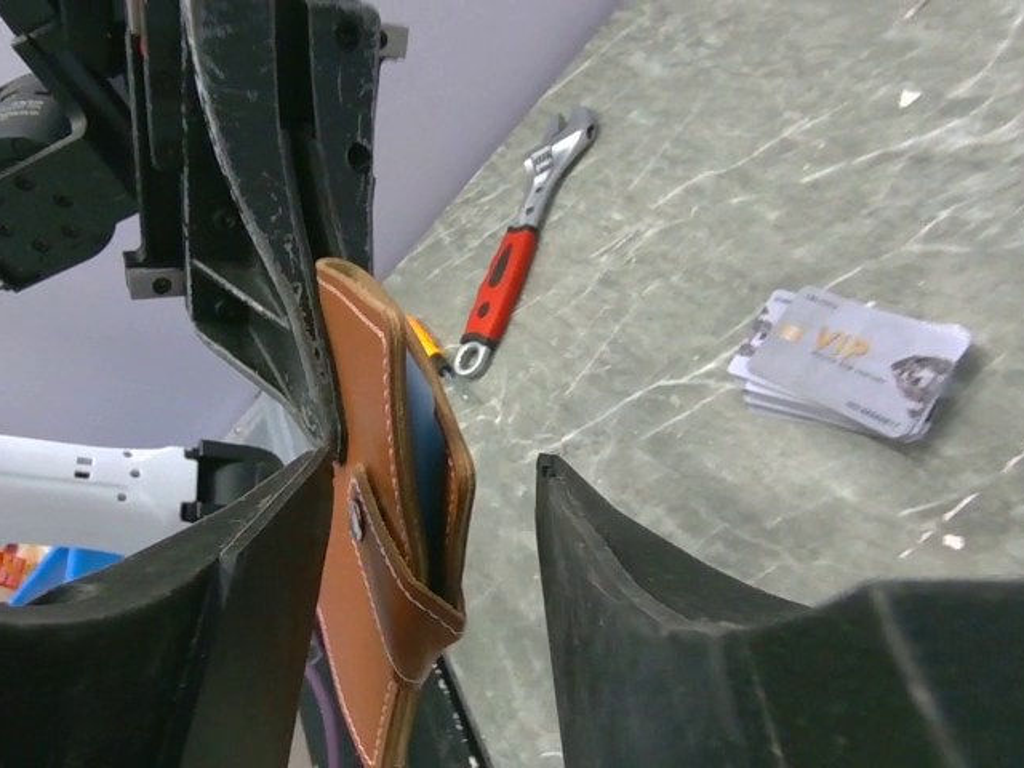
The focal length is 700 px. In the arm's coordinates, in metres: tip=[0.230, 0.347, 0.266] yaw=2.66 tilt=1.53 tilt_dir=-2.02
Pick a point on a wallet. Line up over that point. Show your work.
Wallet: pixel (391, 599)
Spot straight below the gripper: (430, 467)
Offset right in the picture: about -0.011 m
Offset up in the picture: about -0.026 m
Picture right, in the arm's axes = (cos(yaw), sin(yaw)) = (cos(2.66), sin(2.66)) = (-0.886, 0.463)
Picture up, in the arm's axes = (-sin(yaw), cos(yaw)) = (-0.463, -0.886)
Move = offset right * picture right + offset up * picture up = -0.011 * (-0.886, 0.463) + (-0.026) * (-0.463, -0.886) = (0.022, 0.018) m
Goal = tip + move = (0.230, 0.347) + (0.022, 0.018) = (0.252, 0.365) m
Length of the move = sqrt(0.022^2 + 0.018^2) = 0.028 m
Lined up before moving (within 0.02 m)? 0.028 >= 0.02, so no
